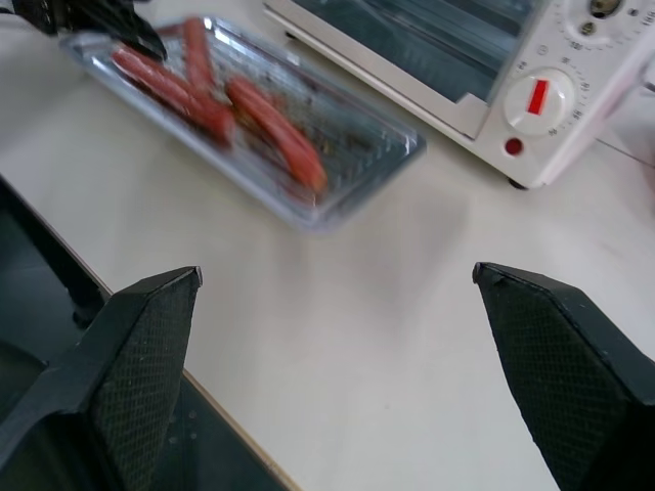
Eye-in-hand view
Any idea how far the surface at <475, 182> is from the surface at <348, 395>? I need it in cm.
20.3 centimeters

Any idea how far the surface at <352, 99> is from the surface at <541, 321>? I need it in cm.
31.0 centimeters

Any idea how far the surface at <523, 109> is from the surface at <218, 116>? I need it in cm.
21.5 centimeters

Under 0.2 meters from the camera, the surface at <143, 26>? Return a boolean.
false

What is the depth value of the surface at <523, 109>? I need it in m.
0.283 meters

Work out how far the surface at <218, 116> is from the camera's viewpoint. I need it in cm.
28.3 centimeters

